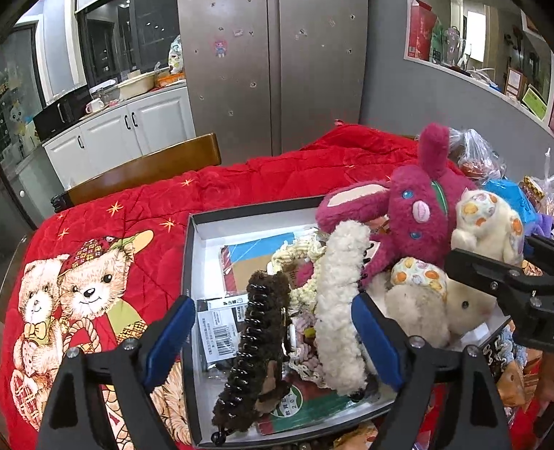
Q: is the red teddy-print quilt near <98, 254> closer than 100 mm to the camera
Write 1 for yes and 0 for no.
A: 0
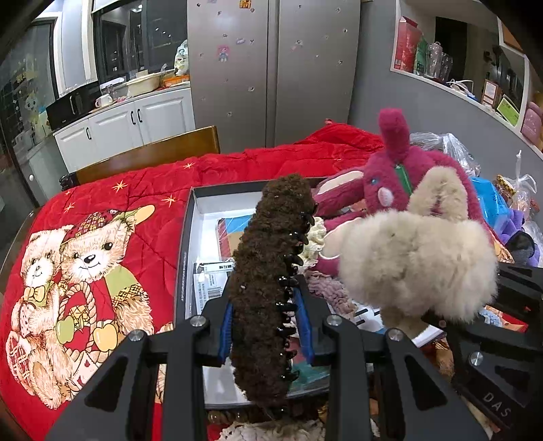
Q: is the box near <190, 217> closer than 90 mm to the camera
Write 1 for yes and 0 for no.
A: 0
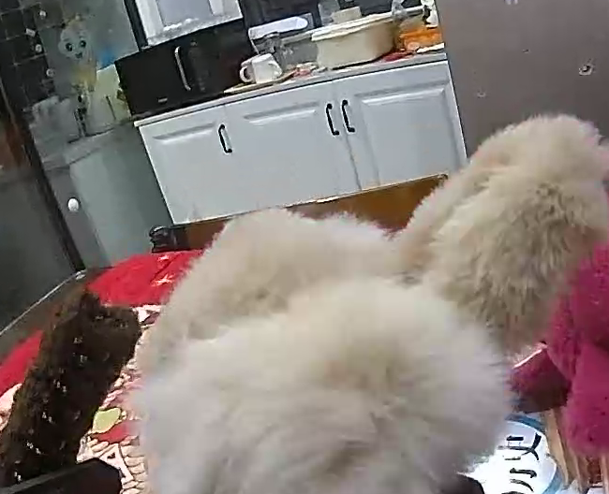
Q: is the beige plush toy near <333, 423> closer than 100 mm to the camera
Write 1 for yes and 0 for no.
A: 1
